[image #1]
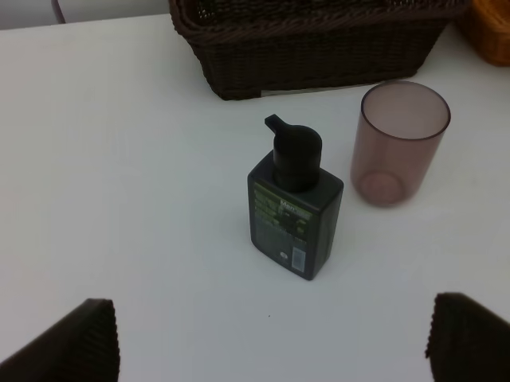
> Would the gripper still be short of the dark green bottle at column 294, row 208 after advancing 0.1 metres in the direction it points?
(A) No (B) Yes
(B)
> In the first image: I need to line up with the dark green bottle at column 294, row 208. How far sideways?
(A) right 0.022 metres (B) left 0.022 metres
(A)
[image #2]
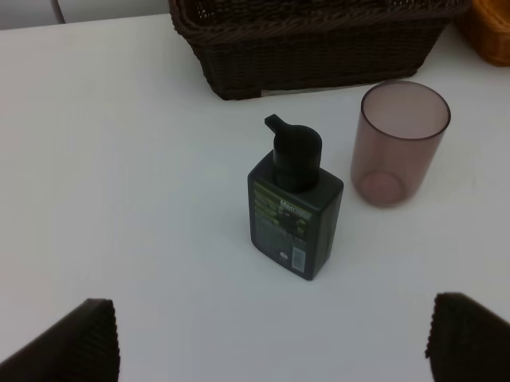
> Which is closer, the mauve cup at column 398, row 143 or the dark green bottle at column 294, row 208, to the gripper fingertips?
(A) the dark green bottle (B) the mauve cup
(A)
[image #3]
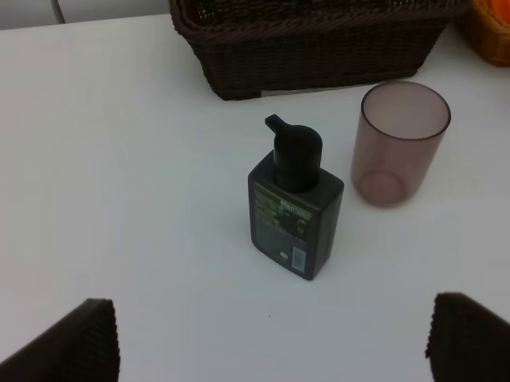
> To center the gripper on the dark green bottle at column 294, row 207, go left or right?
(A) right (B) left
(A)
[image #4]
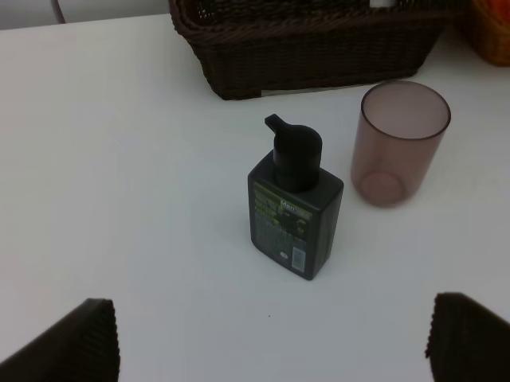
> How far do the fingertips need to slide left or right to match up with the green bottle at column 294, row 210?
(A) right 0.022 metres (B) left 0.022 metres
(A)
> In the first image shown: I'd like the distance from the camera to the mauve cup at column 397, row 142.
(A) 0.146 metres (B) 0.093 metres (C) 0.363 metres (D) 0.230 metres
(C)
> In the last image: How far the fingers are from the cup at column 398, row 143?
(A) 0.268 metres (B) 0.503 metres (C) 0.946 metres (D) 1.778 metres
(A)
